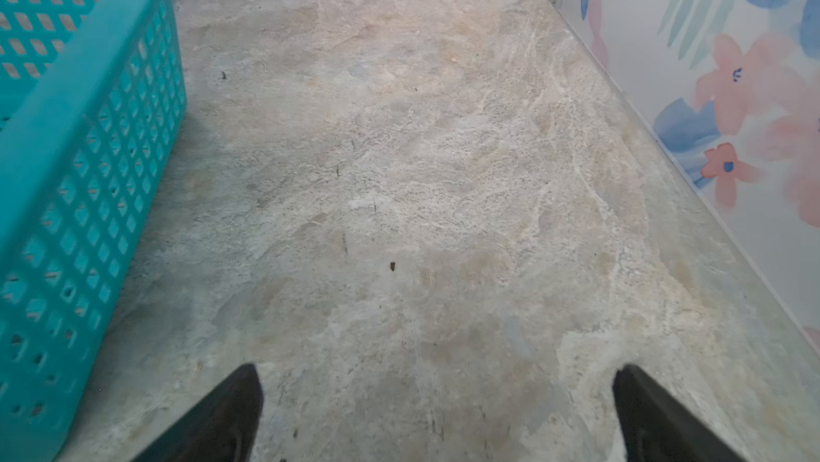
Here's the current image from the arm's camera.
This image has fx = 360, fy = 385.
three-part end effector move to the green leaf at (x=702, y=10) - right: 0.199 metres, up: 0.070 metres and forward: 0.258 metres
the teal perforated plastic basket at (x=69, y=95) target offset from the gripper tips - left: 0.130 metres, up: 0.057 metres and forward: 0.056 metres
